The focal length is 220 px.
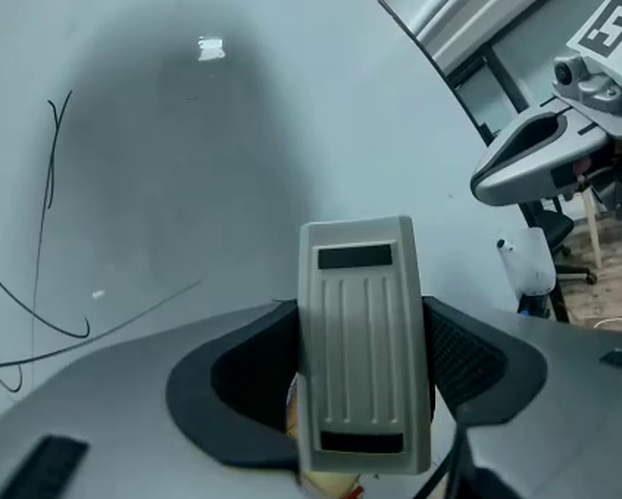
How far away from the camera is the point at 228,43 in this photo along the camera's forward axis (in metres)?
0.19

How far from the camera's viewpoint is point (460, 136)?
325mm

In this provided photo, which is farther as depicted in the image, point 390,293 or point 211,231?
point 211,231

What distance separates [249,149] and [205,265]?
0.11 metres

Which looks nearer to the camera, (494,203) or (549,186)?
(549,186)

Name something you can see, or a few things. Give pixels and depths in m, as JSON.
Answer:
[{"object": "beige ribbed eraser", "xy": [362, 339], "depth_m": 0.083}]

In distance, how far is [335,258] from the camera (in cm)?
9.1

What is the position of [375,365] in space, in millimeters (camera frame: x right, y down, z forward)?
(23, 45, 80)

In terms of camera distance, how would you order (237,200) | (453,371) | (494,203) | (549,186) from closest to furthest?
(453,371) → (549,186) → (494,203) → (237,200)

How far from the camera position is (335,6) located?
266 mm

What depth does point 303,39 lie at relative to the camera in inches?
8.96

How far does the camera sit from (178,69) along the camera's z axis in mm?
168

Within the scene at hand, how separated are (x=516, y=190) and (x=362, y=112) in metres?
0.21

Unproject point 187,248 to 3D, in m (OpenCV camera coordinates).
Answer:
(-0.094, 0.002, 0.166)

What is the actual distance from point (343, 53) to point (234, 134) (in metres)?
0.23

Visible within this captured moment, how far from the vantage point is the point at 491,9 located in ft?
2.02

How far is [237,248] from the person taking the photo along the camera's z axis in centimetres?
17.9

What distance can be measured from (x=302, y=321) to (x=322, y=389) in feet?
0.09
